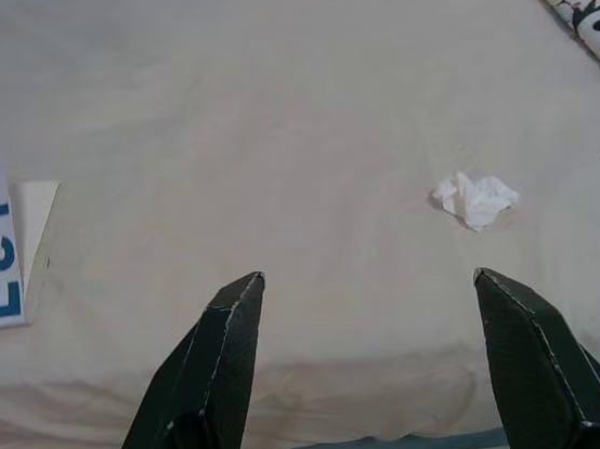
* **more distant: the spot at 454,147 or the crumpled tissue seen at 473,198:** spot at 454,147
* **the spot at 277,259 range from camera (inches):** 13.9
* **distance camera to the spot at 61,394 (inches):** 12.0
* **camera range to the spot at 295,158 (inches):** 16.9
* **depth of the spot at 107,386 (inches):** 12.1
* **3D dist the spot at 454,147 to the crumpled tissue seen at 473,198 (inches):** 3.1
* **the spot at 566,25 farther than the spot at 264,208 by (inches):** 7.8
